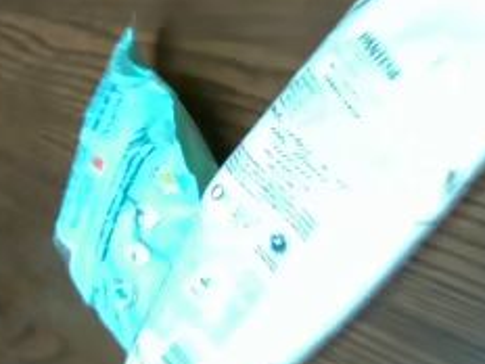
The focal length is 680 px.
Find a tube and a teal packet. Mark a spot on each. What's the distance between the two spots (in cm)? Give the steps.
Tube: pixel (475, 19), depth: about 15.8 cm
Teal packet: pixel (145, 166), depth: about 24.4 cm
Difference in the image plane: about 9.2 cm
Depth difference = 24.4 - 15.8 = 8.6 cm
Total distance = sqrt(difference in the image plane^2 + depth difference^2) = sqrt(9.2^2 + 8.6^2) = 12.6 cm
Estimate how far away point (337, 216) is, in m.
0.191
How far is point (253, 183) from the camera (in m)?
0.208
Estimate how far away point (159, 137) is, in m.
0.234
